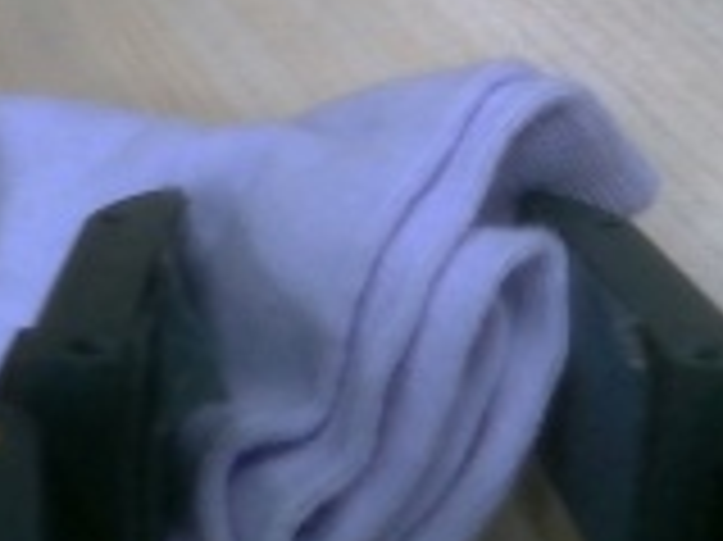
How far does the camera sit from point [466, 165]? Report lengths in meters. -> Roughly 0.082 meters.
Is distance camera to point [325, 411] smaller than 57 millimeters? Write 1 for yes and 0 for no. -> 0
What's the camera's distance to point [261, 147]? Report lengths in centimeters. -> It's 9.0 centimeters away.
